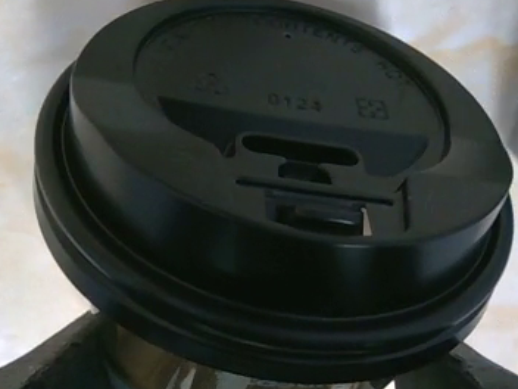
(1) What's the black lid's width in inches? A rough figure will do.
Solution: about 3in
